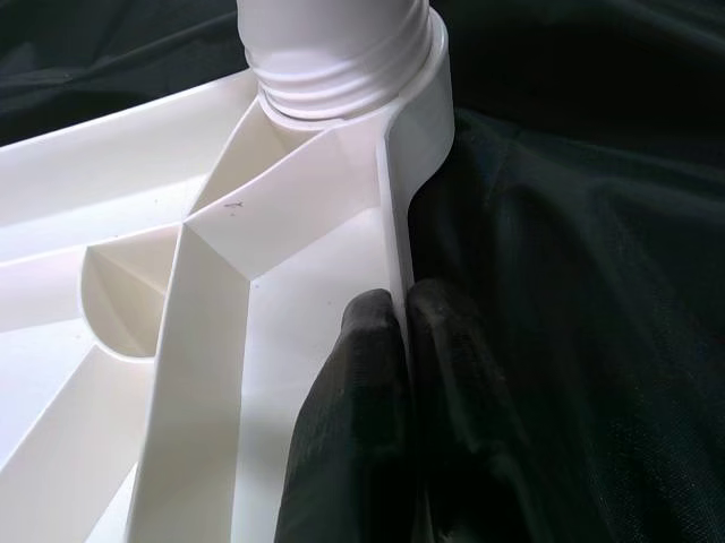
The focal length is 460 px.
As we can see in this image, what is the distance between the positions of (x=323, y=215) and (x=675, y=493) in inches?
4.22

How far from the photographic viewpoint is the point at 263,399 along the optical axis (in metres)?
0.132

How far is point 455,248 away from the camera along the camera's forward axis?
0.453 feet

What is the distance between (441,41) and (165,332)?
0.370 ft

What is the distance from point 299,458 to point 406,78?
9.9cm

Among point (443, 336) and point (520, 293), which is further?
point (520, 293)

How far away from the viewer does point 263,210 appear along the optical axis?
13.9 centimetres

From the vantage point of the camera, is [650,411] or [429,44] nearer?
[650,411]

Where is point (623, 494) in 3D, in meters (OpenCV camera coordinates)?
(0.050, 0.044, 0.089)

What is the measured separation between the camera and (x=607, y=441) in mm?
94

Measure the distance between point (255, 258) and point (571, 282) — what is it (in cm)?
9.7

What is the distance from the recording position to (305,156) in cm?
12.9

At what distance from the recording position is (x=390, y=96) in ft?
0.396

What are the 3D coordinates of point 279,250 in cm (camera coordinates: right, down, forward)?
(-2.9, -0.6, 15.3)

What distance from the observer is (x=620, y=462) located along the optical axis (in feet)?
0.301

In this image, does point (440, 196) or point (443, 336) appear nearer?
point (443, 336)

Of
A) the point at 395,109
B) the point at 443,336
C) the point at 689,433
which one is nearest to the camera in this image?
the point at 443,336

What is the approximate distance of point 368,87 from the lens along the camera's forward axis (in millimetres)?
117

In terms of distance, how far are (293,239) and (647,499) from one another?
0.112 meters

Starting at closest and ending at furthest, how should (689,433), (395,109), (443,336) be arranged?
(443,336) < (689,433) < (395,109)

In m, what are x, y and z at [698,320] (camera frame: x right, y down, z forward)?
(0.072, 0.011, 0.100)

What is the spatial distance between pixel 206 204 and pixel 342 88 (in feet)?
0.183

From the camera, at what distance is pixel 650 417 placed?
9.4 cm
